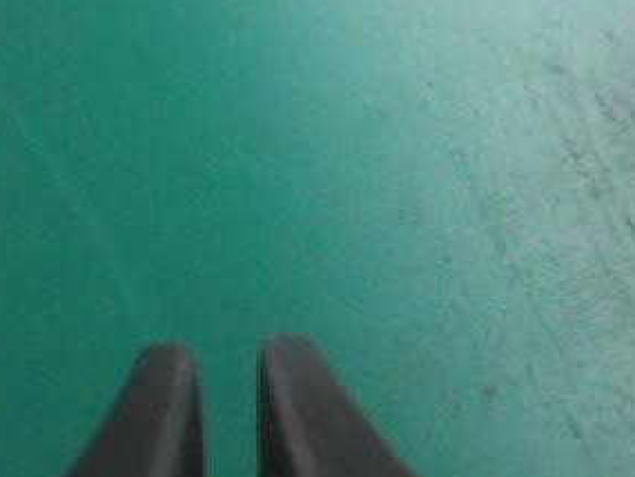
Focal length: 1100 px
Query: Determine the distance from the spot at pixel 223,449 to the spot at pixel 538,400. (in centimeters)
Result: around 12.8 centimeters
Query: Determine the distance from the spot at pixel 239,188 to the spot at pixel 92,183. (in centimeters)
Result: around 7.6 centimeters
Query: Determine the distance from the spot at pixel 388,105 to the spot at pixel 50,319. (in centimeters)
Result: around 18.4 centimeters
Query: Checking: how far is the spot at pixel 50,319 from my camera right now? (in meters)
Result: around 0.506 meters
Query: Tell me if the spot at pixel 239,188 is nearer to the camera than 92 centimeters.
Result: yes
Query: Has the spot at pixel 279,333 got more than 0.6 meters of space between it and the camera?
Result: no
